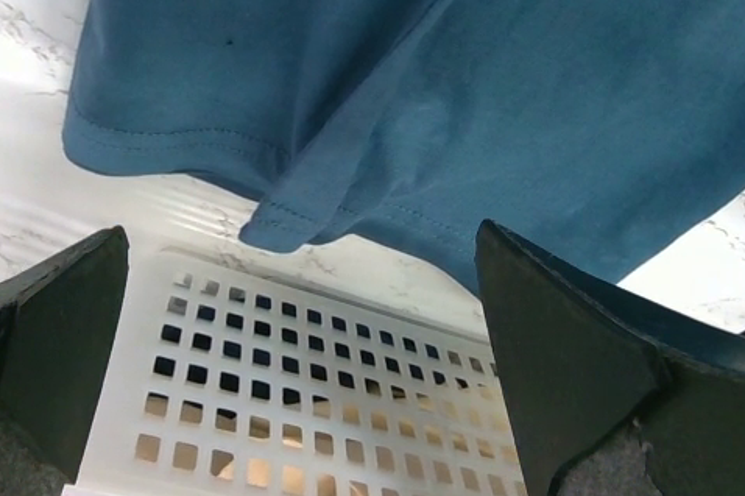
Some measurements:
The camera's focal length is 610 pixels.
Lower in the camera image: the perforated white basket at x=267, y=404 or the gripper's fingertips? The perforated white basket at x=267, y=404.
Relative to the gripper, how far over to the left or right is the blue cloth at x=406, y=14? 1.1 in to the right.
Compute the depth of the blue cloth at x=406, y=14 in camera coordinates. About 6.3 in.
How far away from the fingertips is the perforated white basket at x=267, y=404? About 2.8 in.
